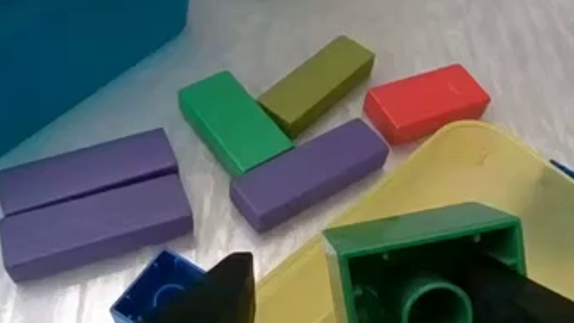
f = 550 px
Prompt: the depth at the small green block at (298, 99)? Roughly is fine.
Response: 0.28 m

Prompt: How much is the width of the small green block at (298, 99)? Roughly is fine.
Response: 0.03 m

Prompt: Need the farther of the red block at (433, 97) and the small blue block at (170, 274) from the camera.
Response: the red block

